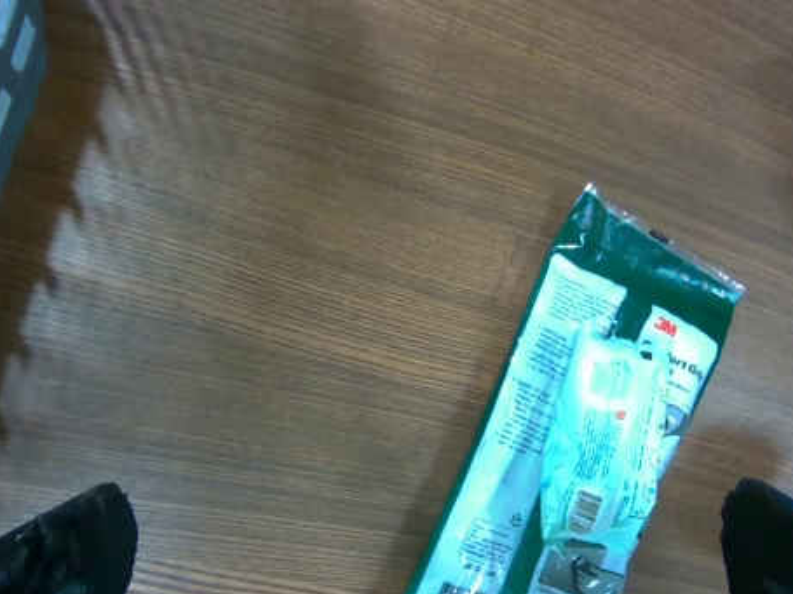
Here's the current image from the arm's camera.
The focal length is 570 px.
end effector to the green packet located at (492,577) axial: 5.7 inches
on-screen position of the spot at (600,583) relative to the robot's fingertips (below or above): below
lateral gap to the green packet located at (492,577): 1.4 inches to the right
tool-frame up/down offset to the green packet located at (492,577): 7.7 inches down
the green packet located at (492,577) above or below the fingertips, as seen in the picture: below
